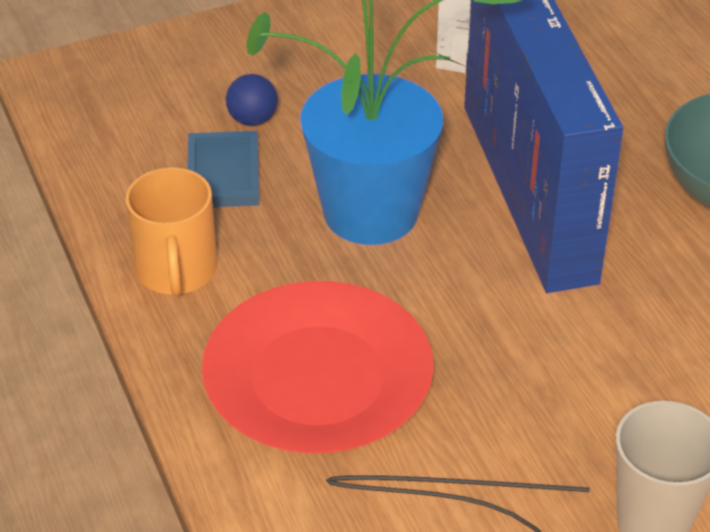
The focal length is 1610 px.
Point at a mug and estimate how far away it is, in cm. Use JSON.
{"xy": [176, 244], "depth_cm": 151.1}
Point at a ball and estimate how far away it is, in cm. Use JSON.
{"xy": [251, 99], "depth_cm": 171.7}
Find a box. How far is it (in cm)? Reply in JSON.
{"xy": [544, 136], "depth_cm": 149.3}
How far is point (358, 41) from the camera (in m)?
1.87
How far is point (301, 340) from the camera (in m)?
1.53
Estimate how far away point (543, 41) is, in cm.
153.2
